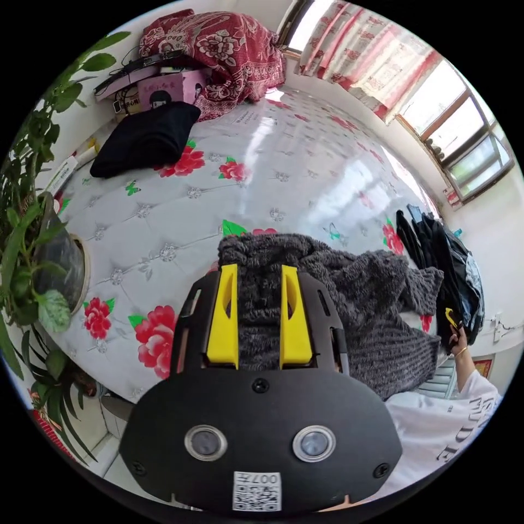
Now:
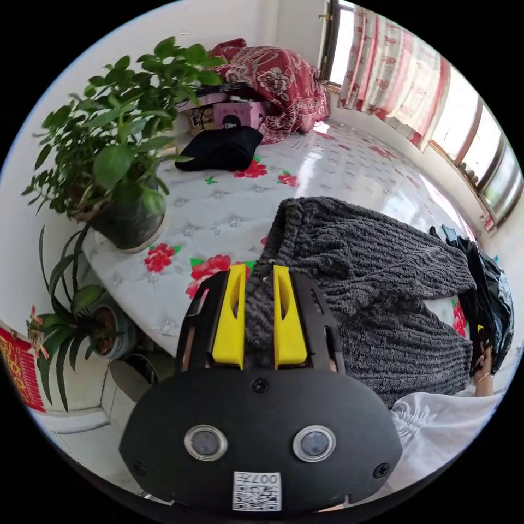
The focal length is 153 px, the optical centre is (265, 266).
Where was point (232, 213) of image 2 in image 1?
[162, 238]
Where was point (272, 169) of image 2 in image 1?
[212, 157]
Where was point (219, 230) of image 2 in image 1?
[150, 269]
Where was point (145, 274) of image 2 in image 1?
[93, 342]
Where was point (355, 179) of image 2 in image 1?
[315, 158]
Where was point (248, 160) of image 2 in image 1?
[176, 150]
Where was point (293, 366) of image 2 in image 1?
on the gripper
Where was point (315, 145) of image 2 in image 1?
[266, 116]
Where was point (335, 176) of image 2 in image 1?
[292, 158]
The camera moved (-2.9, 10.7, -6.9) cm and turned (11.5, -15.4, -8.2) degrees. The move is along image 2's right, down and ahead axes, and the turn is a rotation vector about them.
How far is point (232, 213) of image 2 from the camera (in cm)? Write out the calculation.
In image 1: (162, 238)
Lens distortion: too large to triangulate
Depth ~ 34.5 cm
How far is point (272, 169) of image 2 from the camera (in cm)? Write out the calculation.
In image 1: (212, 157)
Lens distortion: too large to triangulate
Depth ~ 44.7 cm
